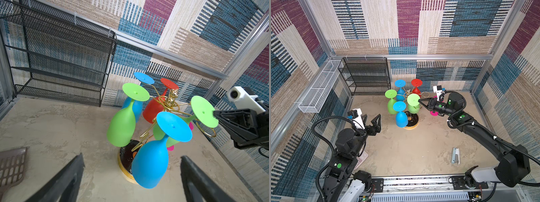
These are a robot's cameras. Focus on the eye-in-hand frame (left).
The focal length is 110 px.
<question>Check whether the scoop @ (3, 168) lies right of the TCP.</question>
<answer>No.</answer>
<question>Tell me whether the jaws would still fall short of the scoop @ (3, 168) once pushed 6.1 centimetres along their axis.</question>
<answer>Yes.</answer>
